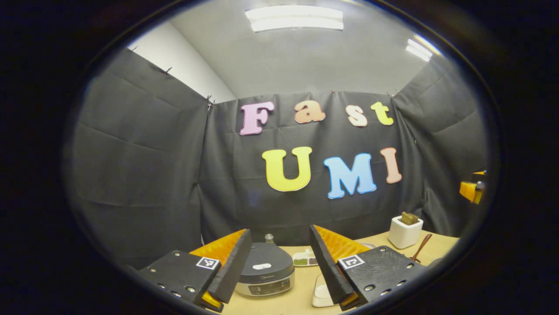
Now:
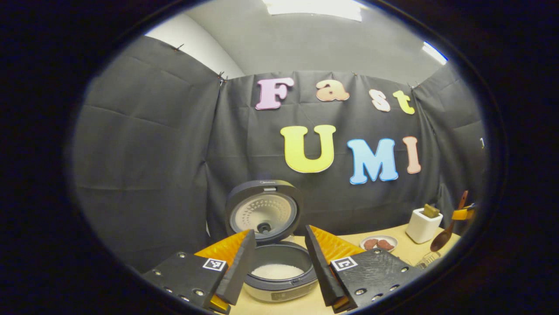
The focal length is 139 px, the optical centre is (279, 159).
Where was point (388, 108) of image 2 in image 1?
[364, 123]
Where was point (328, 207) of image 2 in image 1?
[309, 220]
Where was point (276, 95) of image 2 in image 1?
[258, 120]
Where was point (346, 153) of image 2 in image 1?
[323, 171]
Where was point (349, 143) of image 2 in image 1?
[326, 162]
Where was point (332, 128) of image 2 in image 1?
[309, 150]
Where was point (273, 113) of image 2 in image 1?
[255, 137]
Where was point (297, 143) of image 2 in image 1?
[277, 165]
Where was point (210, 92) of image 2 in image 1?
[199, 117]
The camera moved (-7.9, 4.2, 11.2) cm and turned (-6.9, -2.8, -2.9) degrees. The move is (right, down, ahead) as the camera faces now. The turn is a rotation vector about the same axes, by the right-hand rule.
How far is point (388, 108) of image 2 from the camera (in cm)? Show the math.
Match in image 1: (364, 123)
Lens distortion: too large to triangulate
Estimated depth ≈ 80.6 cm
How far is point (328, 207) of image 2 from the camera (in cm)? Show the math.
Match in image 1: (309, 220)
Lens distortion: too large to triangulate
Estimated depth ≈ 79.0 cm
